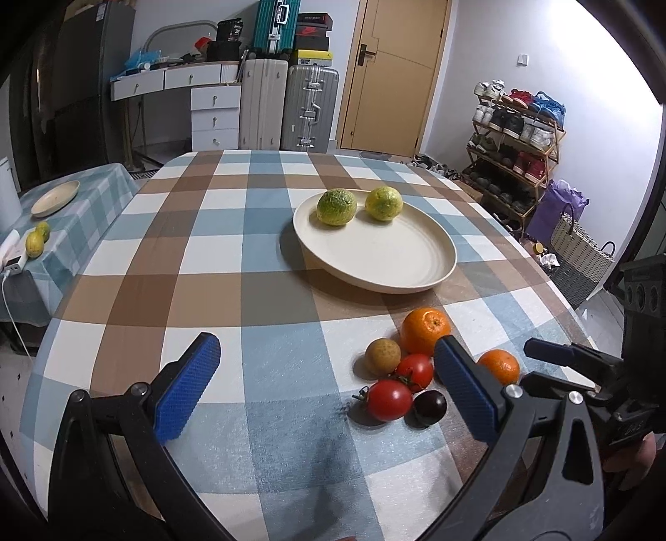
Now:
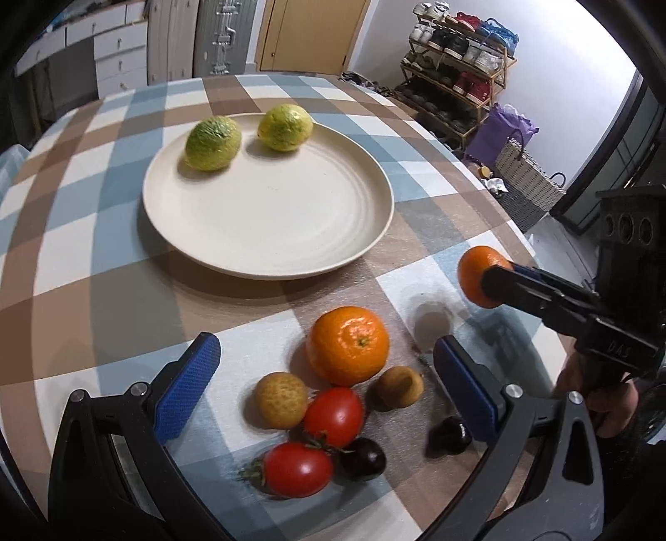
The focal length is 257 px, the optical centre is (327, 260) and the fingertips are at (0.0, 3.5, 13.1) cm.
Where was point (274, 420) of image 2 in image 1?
[380, 361]
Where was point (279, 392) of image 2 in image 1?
[386, 343]
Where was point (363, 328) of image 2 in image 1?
[437, 316]
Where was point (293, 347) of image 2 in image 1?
[389, 334]
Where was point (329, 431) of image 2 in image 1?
[413, 372]
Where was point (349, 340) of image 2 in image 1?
[428, 320]
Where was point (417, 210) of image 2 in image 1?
[473, 269]
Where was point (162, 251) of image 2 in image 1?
[302, 268]
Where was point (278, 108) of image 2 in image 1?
[381, 189]
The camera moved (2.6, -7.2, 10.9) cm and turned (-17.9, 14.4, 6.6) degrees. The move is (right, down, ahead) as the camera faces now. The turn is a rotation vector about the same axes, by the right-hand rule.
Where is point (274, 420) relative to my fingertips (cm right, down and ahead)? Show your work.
Match in image 1: (380, 361)
Lens distortion: too large to triangulate
Estimated depth ≈ 12.1 cm
Right of the camera ≈ -2.9 cm
Down from the camera ≈ 8.9 cm
Offset = (right, down, depth) − fingertips = (-2.9, 8.9, 12.1) − (0.0, 3.5, 13.1) = (-2.9, 5.4, -1.0) cm
Would closing now pinch that exact spot? no
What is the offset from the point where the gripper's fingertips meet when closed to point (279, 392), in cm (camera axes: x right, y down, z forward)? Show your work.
Match in image 1: (386, 343)
Lens distortion: noticeable, but triangulation still works here
Without the rotation = (386, 343) rotated by (17.9, -14.4, -6.6) degrees = (323, 256)
Shift in y = 256 − 392 = -136 px
Pixels from centre = 256 − 260 = -4 px
Depth = (focal length × move down − pixels from centre × move ahead) ÷ shift = (257 × (-7.2) − (-4) × 10.9) ÷ (-136) = (-1850.4 − (-43.6)) ÷ (-136) = -1806.8 ÷ (-136) = 13.3 cm
Right of the camera ≈ -2.7 cm
Down from the camera ≈ 7.6 cm
Offset = (right, down, depth) − fingertips = (-2.7, 7.6, 13.3) − (0.0, 3.5, 13.1) = (-2.7, 4.1, 0.2) cm
Would closing now pinch that exact spot? no
